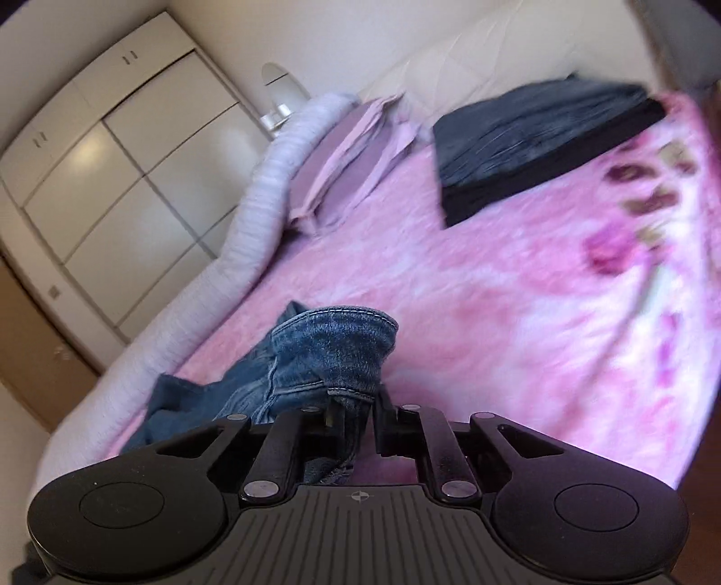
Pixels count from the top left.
Prompt: Which is closer to where the photo was taken from, the spot at pixel (x=155, y=182) or the spot at pixel (x=415, y=57)? Reply in plain English.
Response: That would be the spot at pixel (x=415, y=57).

Prompt: Give me the direct distance from the spot at pixel (x=307, y=152) to the spot at pixel (x=222, y=135). Reply in plain English.
Response: roughly 1.294 m

Prompt: Which is closer to the camera if you compare the spot at pixel (x=222, y=135) and the spot at pixel (x=477, y=53)? Reply in plain English.
Response: The spot at pixel (x=477, y=53) is closest.

Prompt: Relative to the camera, is the spot at pixel (x=262, y=38) farther off than the spot at pixel (x=151, y=258)? (Y/N)
Response: N

Prompt: Guess how far the spot at pixel (x=307, y=152) is from the lens. Reply in plain English.
Response: Somewhere near 0.803 m.

